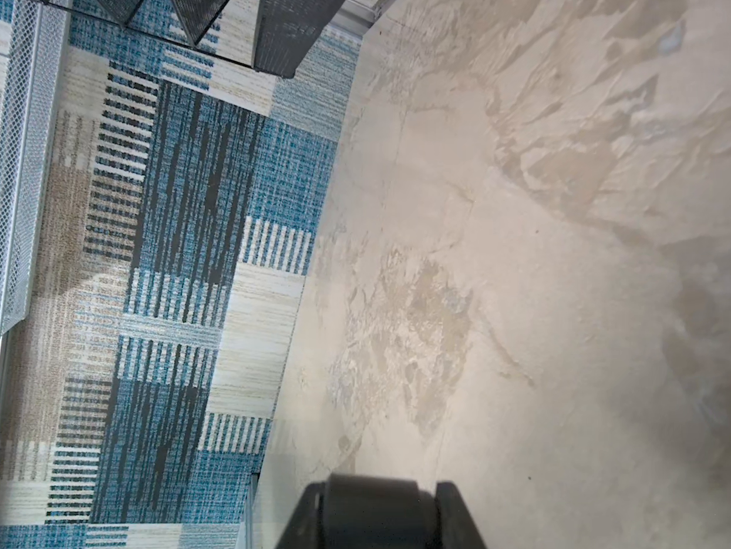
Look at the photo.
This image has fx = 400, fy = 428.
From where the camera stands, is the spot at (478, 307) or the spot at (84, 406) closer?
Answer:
The spot at (478, 307).
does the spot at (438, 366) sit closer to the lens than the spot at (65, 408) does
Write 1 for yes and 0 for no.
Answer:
1
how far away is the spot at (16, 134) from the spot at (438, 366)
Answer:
59.1 centimeters.
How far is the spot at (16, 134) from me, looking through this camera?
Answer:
50.6 centimeters.
